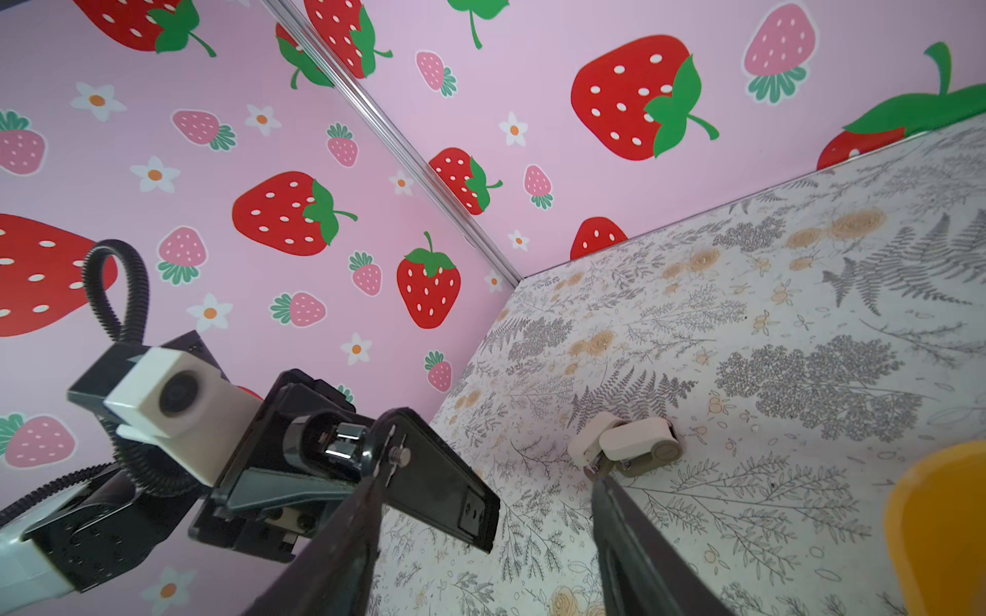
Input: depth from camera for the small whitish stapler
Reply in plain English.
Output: That's 31.6 cm.
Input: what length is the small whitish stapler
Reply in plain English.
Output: Roughly 10.1 cm.
